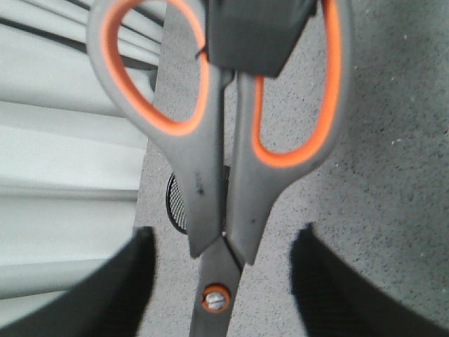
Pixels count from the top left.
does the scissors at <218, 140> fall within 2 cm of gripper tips No.
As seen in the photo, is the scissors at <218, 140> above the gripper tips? Yes.
